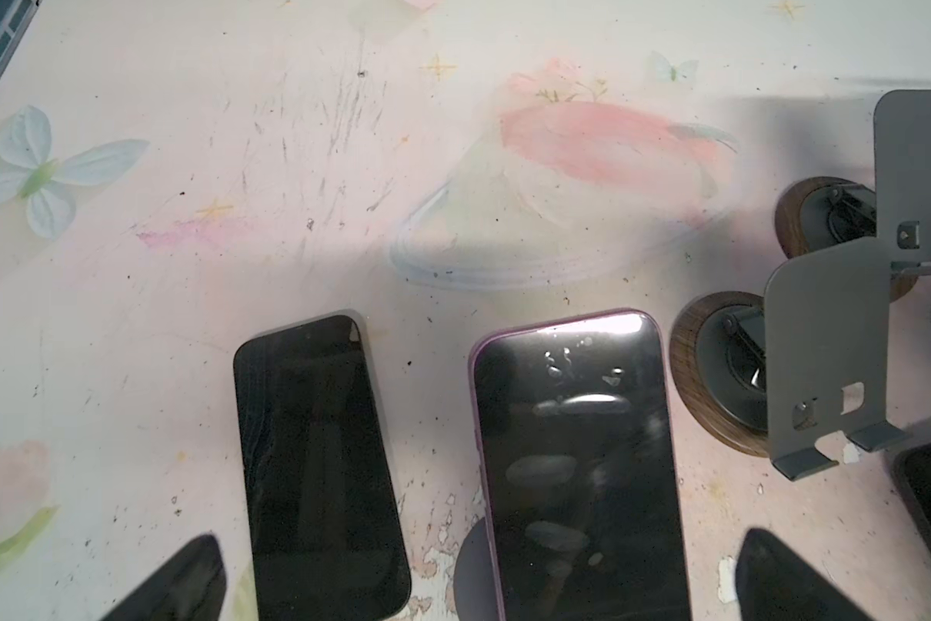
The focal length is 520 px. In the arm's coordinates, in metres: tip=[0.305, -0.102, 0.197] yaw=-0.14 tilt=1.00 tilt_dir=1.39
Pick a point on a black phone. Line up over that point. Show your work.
Black phone: pixel (334, 579)
Going straight down, the gripper lands at: (443, 572)
Error right in the image ~ -0.053 m
Error up in the image ~ -0.002 m
Image right, in the arm's axes = (cos(yaw), sin(yaw)) = (cos(-0.14), sin(-0.14)) = (0.990, -0.140)
Image up, in the arm's axes = (-sin(yaw), cos(yaw)) = (0.140, 0.990)
Move = error right * image right + error up * image up = -0.053 * (0.990, -0.140) + (-0.002) * (0.140, 0.990) = (-0.053, 0.005) m
New position = tip + move = (0.305, -0.102) + (-0.053, 0.005) = (0.252, -0.097) m
Distance to move = sqrt((-0.053)**2 + 0.005**2) = 0.053 m
Lined up before the move (within 0.02 m)? 0.053 >= 0.02, so no
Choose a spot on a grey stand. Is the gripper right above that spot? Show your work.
Grey stand: pixel (826, 302)
Going straight down, the gripper lands at: (443, 572)
Error right in the image ~ 0.176 m
Error up in the image ~ 0.101 m
Image right, in the arm's axes = (cos(yaw), sin(yaw)) = (cos(-0.14), sin(-0.14)) = (0.990, -0.140)
Image up, in the arm's axes = (-sin(yaw), cos(yaw)) = (0.140, 0.990)
Move = error right * image right + error up * image up = 0.176 * (0.990, -0.140) + 0.101 * (0.140, 0.990) = (0.188, 0.075) m
New position = tip + move = (0.305, -0.102) + (0.188, 0.075) = (0.493, -0.027) m
Distance to move = sqrt(0.188**2 + 0.075**2) = 0.202 m
Lined up (within 0.02 m)? 0.202 >= 0.02, so no
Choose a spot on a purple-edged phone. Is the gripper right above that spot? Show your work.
Purple-edged phone: pixel (569, 379)
Going straight down, the gripper lands at: (443, 572)
Error right in the image ~ 0.039 m
Error up in the image ~ 0.053 m
Image right, in the arm's axes = (cos(yaw), sin(yaw)) = (cos(-0.14), sin(-0.14)) = (0.990, -0.140)
Image up, in the arm's axes = (-sin(yaw), cos(yaw)) = (0.140, 0.990)
Move = error right * image right + error up * image up = 0.039 * (0.990, -0.140) + 0.053 * (0.140, 0.990) = (0.046, 0.047) m
New position = tip + move = (0.305, -0.102) + (0.046, 0.047) = (0.351, -0.055) m
Distance to move = sqrt(0.046**2 + 0.047**2) = 0.066 m
Lined up (within 0.02 m)? 0.066 >= 0.02, so no
